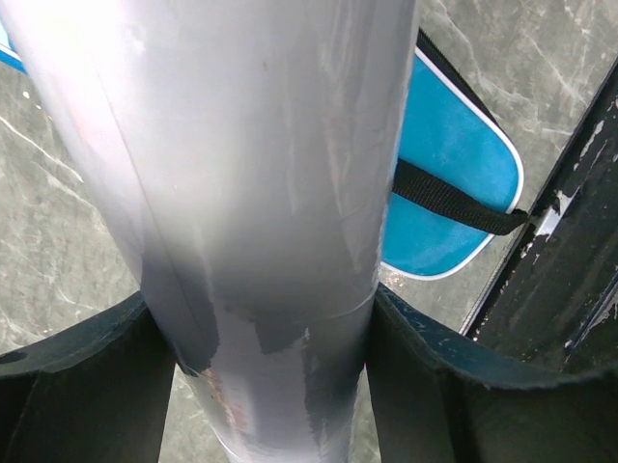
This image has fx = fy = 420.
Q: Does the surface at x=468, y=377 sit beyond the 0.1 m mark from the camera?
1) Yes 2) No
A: 2) No
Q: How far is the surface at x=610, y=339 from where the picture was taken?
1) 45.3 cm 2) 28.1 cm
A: 2) 28.1 cm
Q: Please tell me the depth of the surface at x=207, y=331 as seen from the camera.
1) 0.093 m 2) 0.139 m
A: 1) 0.093 m
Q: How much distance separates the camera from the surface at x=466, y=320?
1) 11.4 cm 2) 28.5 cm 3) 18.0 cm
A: 2) 28.5 cm
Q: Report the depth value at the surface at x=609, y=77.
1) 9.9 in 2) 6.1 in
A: 1) 9.9 in
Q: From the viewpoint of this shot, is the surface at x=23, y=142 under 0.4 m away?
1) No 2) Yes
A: 2) Yes
